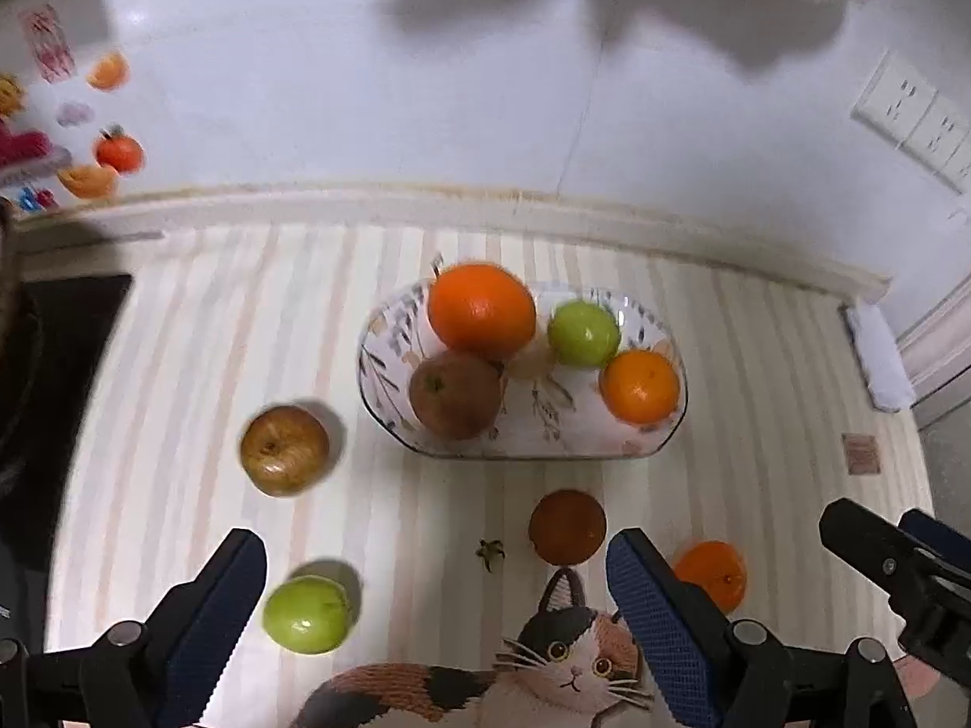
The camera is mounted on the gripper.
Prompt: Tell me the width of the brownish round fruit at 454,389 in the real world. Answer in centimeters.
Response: 6.4 cm

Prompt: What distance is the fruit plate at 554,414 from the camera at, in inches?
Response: 14.7 in

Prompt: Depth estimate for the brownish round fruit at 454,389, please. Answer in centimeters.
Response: 31.4 cm

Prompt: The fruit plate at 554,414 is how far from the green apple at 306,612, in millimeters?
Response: 237 mm

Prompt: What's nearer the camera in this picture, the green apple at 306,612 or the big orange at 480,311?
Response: the green apple

